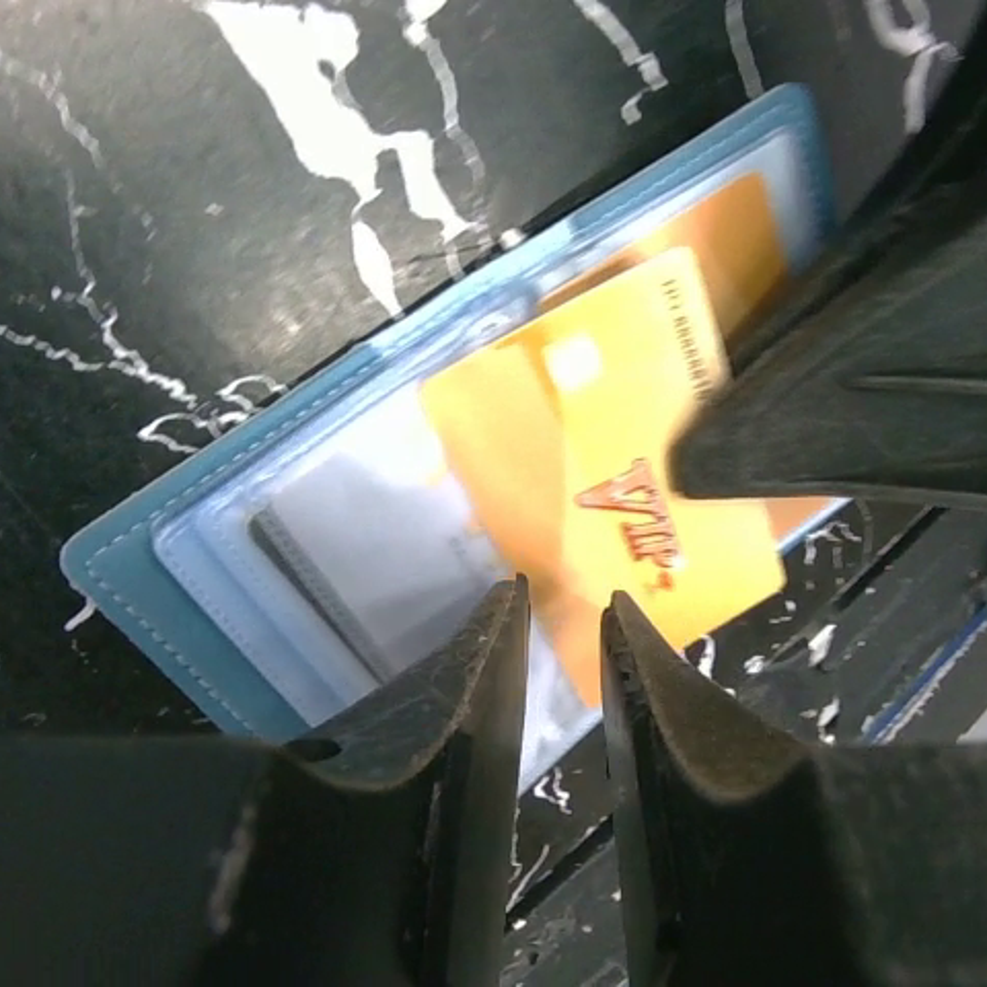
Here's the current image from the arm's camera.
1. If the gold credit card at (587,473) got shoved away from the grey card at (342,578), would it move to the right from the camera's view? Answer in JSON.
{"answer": "yes"}
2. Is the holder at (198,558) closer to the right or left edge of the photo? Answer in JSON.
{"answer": "left"}
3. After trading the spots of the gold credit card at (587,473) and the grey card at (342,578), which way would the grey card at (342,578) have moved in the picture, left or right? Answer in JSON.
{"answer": "right"}
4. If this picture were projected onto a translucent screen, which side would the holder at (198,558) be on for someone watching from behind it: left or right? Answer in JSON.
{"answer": "right"}
